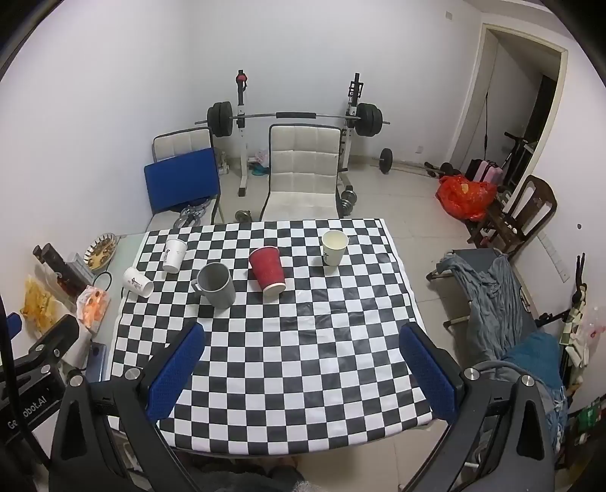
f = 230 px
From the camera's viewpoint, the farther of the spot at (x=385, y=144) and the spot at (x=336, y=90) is the spot at (x=385, y=144).
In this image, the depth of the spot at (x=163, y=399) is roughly 0.07 meters.
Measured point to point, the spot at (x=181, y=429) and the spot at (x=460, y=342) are 1.63 meters apart.
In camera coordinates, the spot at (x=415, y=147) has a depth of 2.42 meters.
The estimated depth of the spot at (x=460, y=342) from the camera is 1.25 meters.
